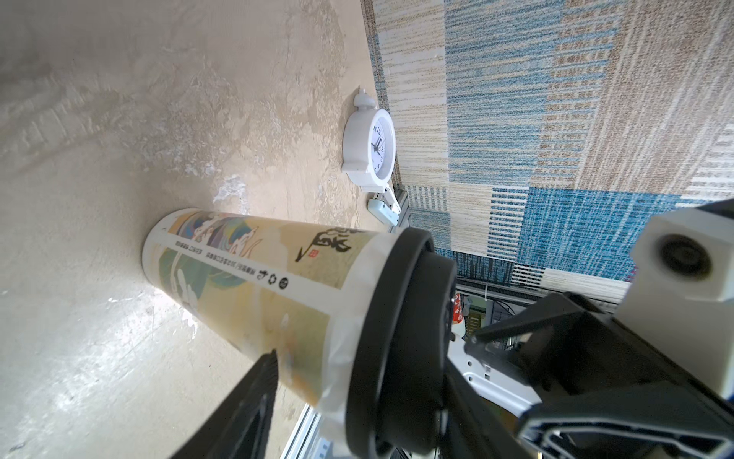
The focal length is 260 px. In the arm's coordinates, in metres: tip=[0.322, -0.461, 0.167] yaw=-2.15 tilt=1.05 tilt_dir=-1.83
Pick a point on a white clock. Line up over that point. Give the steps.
White clock: pixel (368, 148)
Going straight down, the gripper lands at: (355, 368)
Offset right in the picture ≈ 0.244 m
Offset up in the picture ≈ 0.094 m
Picture right, in the arm's axes = (cos(yaw), sin(yaw)) = (cos(-2.15), sin(-2.15)) = (-0.547, -0.837)
Picture up, in the arm's axes = (-sin(yaw), cos(yaw)) = (0.837, -0.547)
Move = offset right × picture right + offset up × picture up = 0.244 × (-0.547, -0.837) + 0.094 × (0.837, -0.547) = (-0.055, -0.256) m
Target = tip + move = (0.322, -0.461) + (-0.055, -0.256) = (0.267, -0.717) m
Length of the move = √((-0.055)² + (-0.256)²) = 0.262 m
Lined up before moving (within 0.02 m)? 0.262 ≥ 0.02, so no
